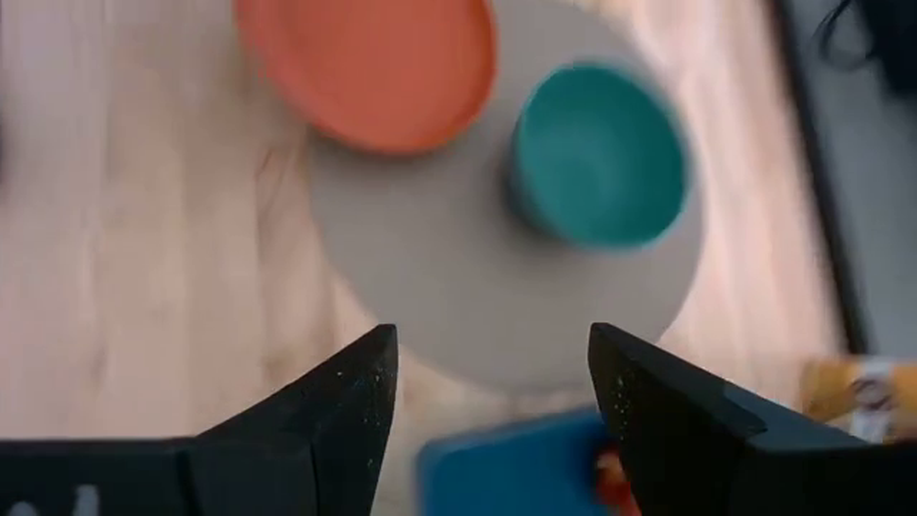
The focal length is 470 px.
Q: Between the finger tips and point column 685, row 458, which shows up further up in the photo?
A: the finger tips
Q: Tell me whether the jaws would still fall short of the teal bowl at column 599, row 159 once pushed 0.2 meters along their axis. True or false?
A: true
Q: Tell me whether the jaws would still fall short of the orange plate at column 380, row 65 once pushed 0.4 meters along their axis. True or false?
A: false
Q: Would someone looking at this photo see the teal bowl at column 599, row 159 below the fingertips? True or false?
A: false
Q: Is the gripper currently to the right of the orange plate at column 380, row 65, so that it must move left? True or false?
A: true
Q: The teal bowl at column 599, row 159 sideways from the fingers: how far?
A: right by 11.4 centimeters
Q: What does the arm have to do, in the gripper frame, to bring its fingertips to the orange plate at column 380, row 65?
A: left by 7.1 centimeters, then up by 7.1 centimeters, then forward by 29.5 centimeters
